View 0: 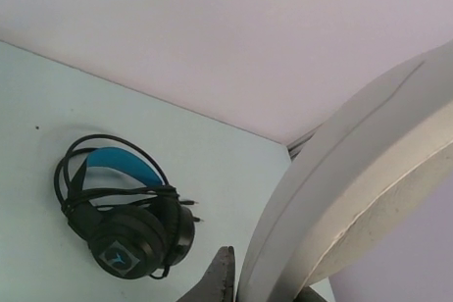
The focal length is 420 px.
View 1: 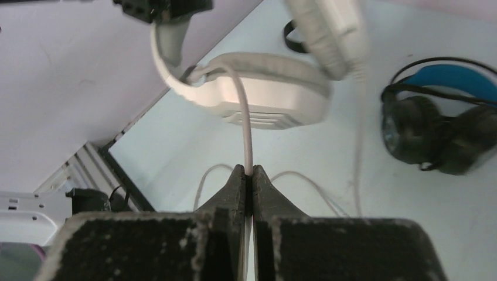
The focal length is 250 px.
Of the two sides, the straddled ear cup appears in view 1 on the right.
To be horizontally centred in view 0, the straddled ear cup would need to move right.
